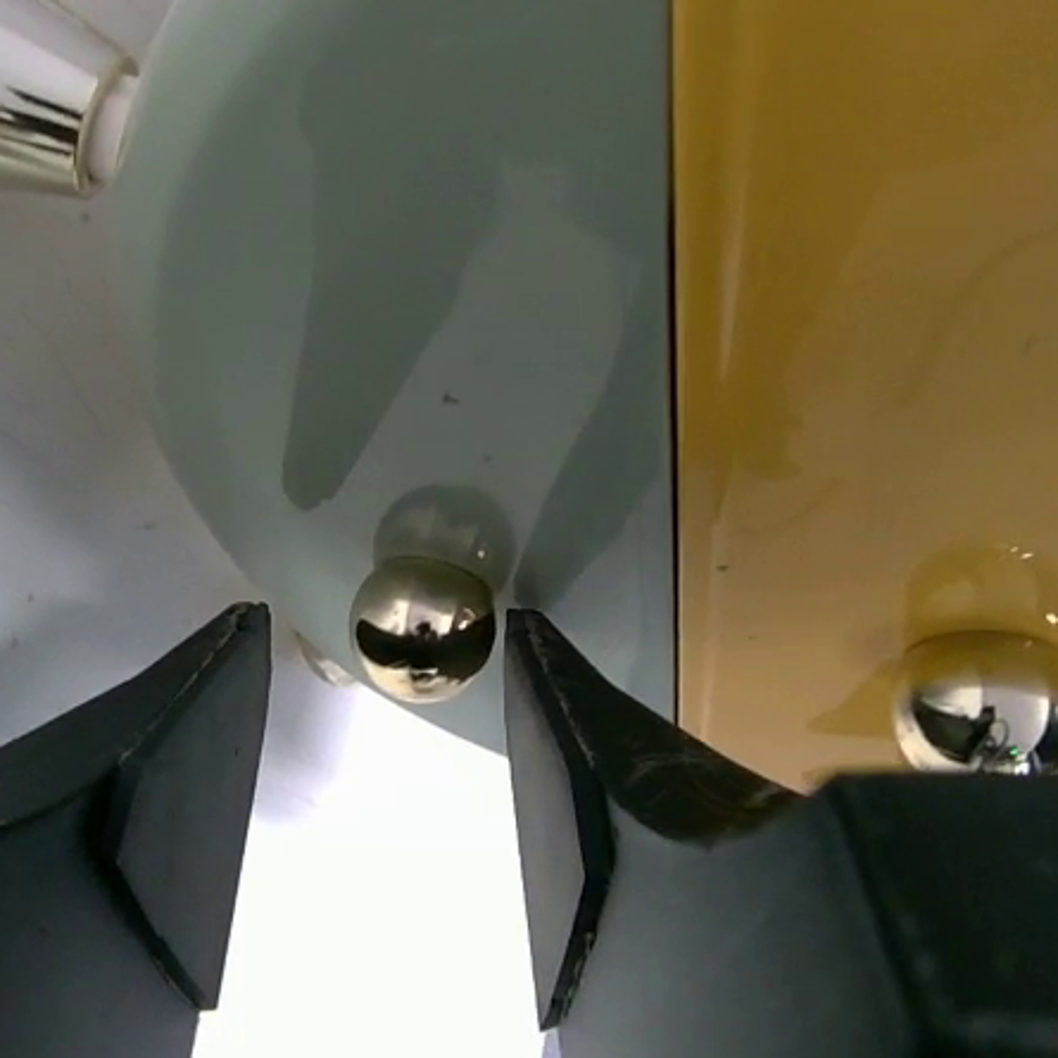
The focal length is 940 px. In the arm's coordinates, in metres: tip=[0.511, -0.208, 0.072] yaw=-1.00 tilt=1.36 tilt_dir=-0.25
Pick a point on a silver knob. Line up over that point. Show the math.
Silver knob: pixel (422, 614)
Where the gripper would land: (383, 627)
Gap right in the picture: about -0.017 m (as if seen from straight overhead; perspective puts the point's pixel right of the landing spot)
Gap up in the picture: about 0.007 m
Picture right, in the arm's axes = (cos(yaw), sin(yaw)) = (cos(-1.00), sin(-1.00)) = (0.540, -0.841)
Picture up, in the arm's axes = (-sin(yaw), cos(yaw)) = (0.841, 0.540)
Move = gap right * picture right + gap up * picture up = -0.017 * (0.540, -0.841) + 0.007 * (0.841, 0.540) = (-0.003, 0.018) m
Target = tip + move = (0.511, -0.208) + (-0.003, 0.018) = (0.508, -0.190) m
Length of the move = sqrt((-0.003)^2 + 0.018^2) = 0.018 m
Lined up already (within 0.02 m)? 0.018 < 0.02, so yes
